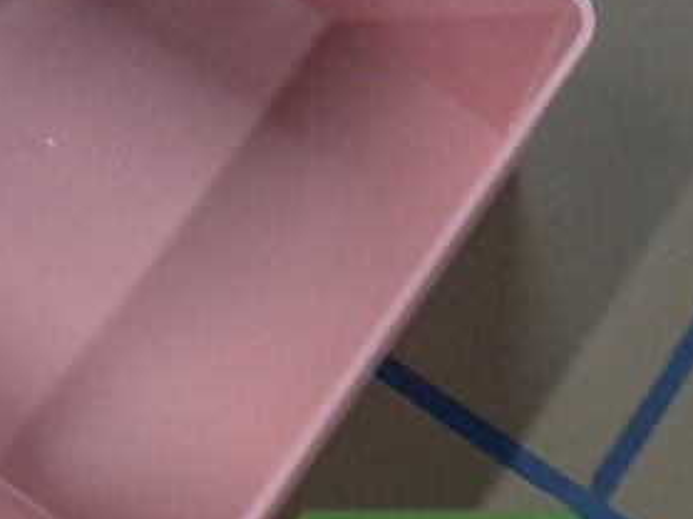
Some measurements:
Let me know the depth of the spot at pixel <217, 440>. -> I'd say 0.431 metres.
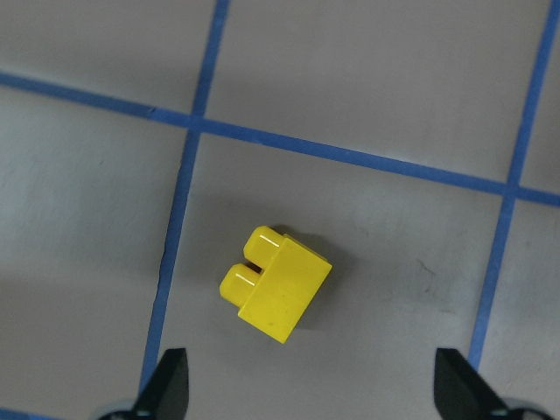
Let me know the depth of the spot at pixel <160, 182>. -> I'd say 0.290 metres.
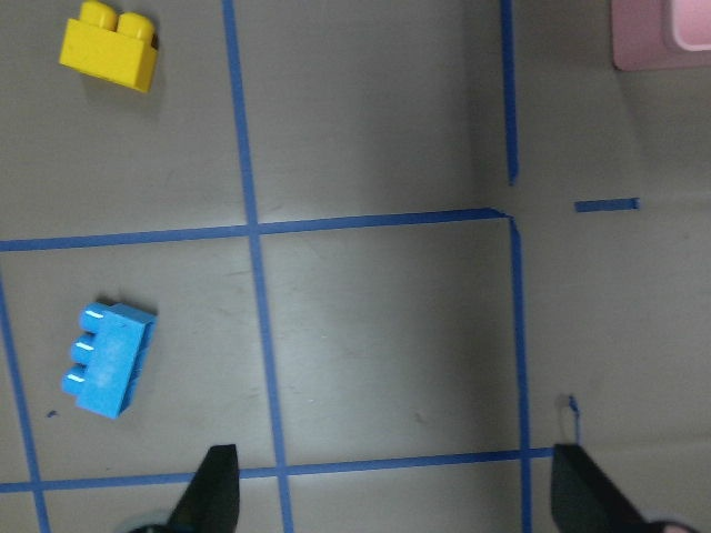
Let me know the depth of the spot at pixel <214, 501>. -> I'd say 0.123 metres.
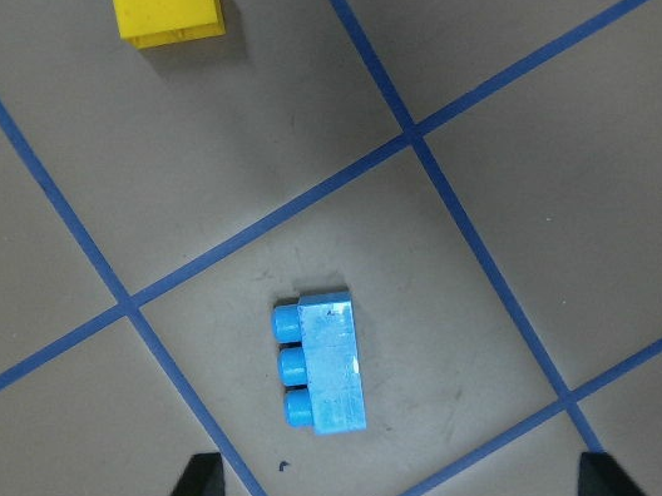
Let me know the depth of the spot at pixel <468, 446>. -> I'd say 0.429 metres.
